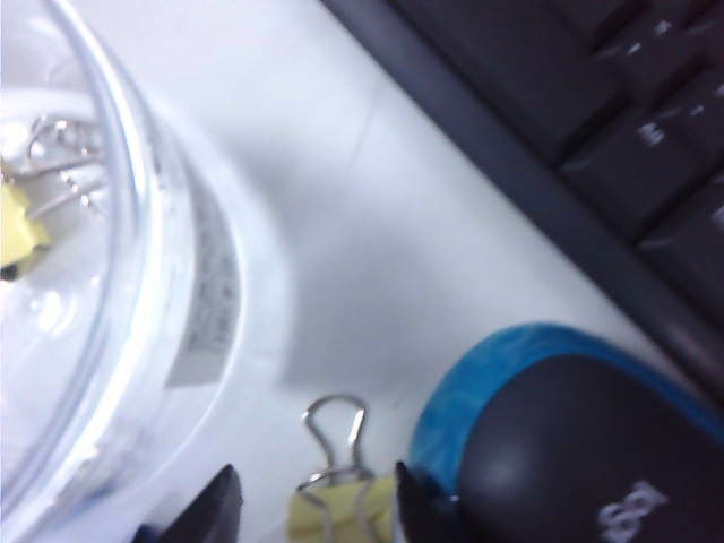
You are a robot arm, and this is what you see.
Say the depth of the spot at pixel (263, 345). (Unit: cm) 12.2 centimetres
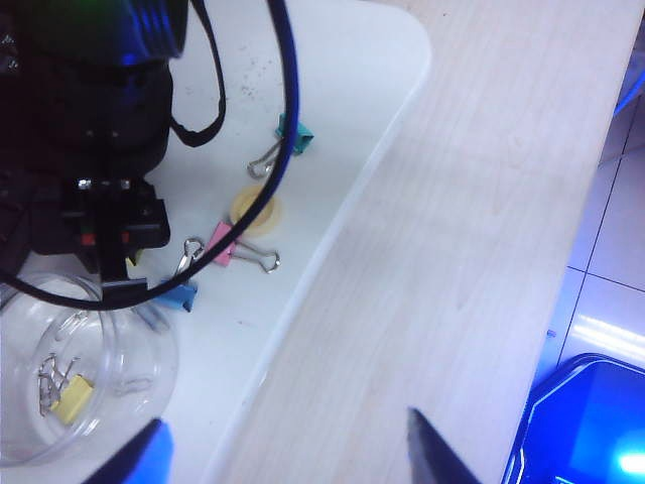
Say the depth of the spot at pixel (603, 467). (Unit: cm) 84.5 centimetres
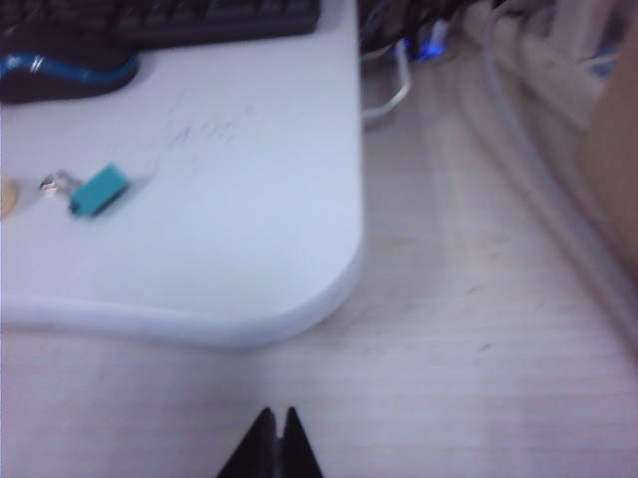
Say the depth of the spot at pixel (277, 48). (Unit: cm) 31.8 centimetres
